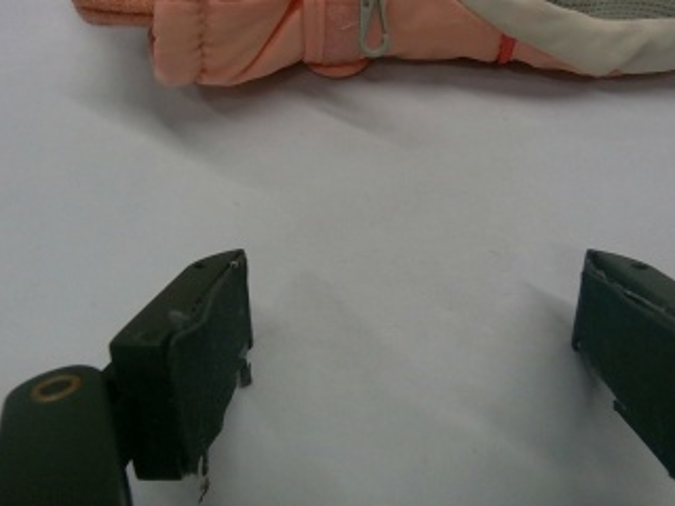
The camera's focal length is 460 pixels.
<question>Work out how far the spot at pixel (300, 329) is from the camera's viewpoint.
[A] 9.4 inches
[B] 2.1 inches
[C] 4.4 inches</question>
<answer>[C]</answer>
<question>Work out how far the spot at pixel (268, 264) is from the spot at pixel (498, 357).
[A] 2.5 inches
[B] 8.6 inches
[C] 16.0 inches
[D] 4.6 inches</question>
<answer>[A]</answer>
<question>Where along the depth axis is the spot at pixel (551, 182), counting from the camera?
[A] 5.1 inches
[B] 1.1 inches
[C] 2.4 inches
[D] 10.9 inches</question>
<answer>[A]</answer>
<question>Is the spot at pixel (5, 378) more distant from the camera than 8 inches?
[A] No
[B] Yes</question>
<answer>[A]</answer>
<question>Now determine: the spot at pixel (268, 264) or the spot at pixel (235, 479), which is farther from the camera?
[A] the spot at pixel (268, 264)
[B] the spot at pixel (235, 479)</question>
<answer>[A]</answer>
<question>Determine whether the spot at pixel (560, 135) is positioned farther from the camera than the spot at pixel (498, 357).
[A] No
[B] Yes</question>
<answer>[B]</answer>
